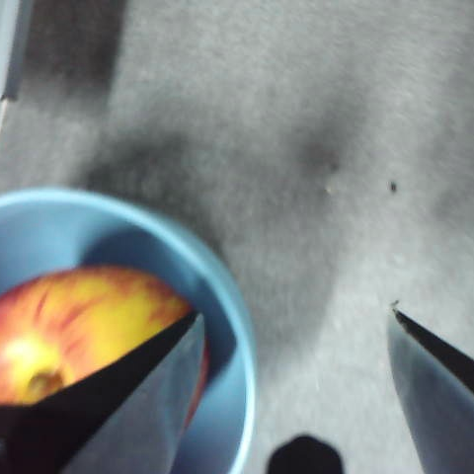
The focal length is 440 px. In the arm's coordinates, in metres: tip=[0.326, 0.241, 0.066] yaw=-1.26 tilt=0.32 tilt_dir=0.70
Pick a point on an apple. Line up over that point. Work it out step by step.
Apple: pixel (74, 315)
Where the gripper would land: (313, 288)
Error right in the picture ≈ -0.065 m
Error up in the picture ≈ 0.002 m
Picture right, in the arm's axes = (cos(yaw), sin(yaw)) = (cos(-1.26), sin(-1.26)) = (0.306, -0.952)
Picture up, in the arm's axes = (-sin(yaw), cos(yaw)) = (0.952, 0.306)
Move = error right × picture right + error up × picture up = -0.065 × (0.306, -0.952) + 0.002 × (0.952, 0.306) = (-0.018, 0.062) m
Goal = tip + move = (0.326, 0.241) + (-0.018, 0.062) = (0.308, 0.303) m
Length of the move = √((-0.018)² + 0.062²) = 0.065 m
Lined up to begin with (within 0.02 m)? 0.065 ≥ 0.02, so no
